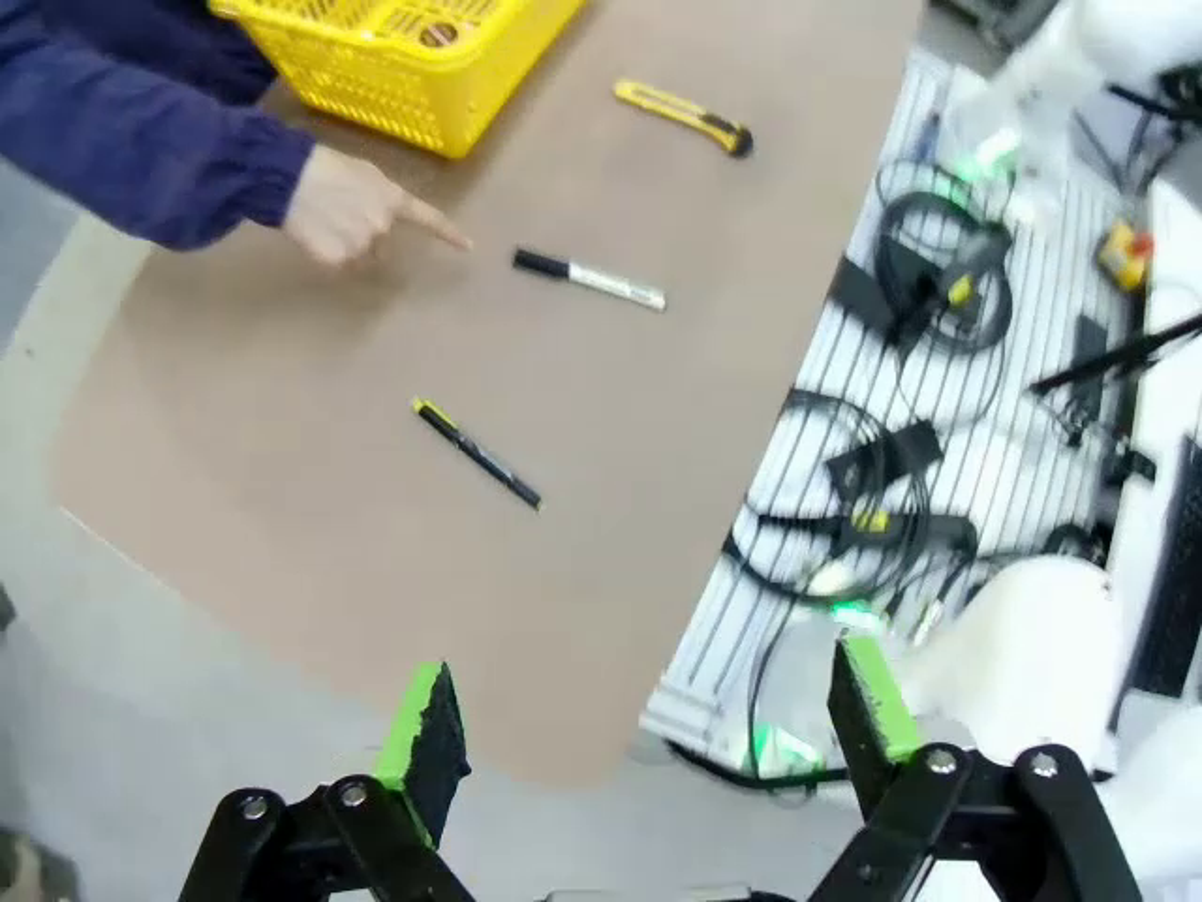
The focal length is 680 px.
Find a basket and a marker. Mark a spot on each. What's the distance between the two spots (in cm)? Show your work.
Basket: at (419, 70), depth ≈ 39.4 cm
Marker: at (423, 408), depth ≈ 53.1 cm
Offset across the image ≈ 22.1 cm
Depth offset = 53.1 - 39.4 = 13.7 cm
Distance = sqrt(offset across the image^2 + depth offset^2) = sqrt(22.1^2 + 13.7^2) = 26.0 cm
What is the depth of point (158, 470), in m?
0.507
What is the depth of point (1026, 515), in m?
0.741
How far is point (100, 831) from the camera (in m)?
1.157
